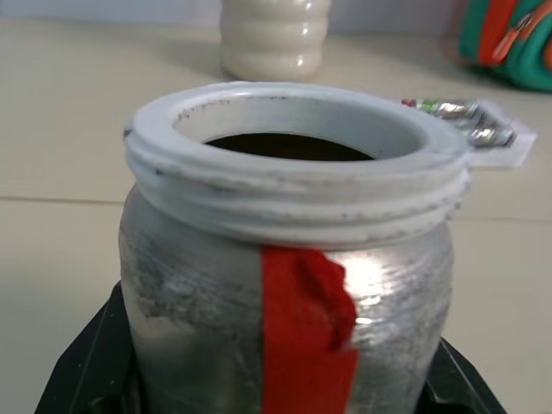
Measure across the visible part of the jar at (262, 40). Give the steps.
Physical size ≈ 9.6 cm
Endpoints: (222, 40), (323, 40)
Size in the image = 323 - 222 = 101 px
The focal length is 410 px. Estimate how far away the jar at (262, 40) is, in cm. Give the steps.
Distance = focal length · physical size / size in the image = 410 · 9.6 / 101 = 39.0 cm
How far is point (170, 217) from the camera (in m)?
0.055
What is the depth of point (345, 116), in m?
0.067
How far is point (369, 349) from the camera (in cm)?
5.3
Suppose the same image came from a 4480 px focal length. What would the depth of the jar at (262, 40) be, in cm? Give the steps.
Distance = focal length · physical size / size in the image = 4480 · 9.6 / 101 = 425.8 cm
